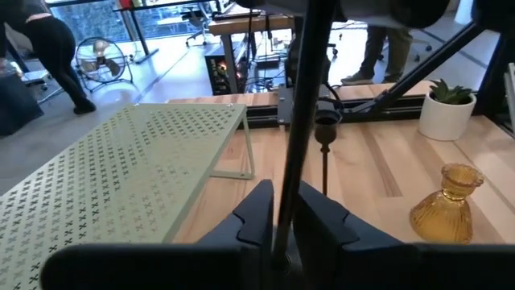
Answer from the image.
### The gripper should point straight at the thin black metal candlestick located at x=323, y=20. How far must it move in each in-plane direction?
Options: right by 0.4 centimetres, up by 6.2 centimetres | right by 0.4 centimetres, down by 6.2 centimetres
right by 0.4 centimetres, up by 6.2 centimetres

### the black candle stick holder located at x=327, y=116 less than 10 centimetres from the end effector fingertips
Options: Yes | No
No

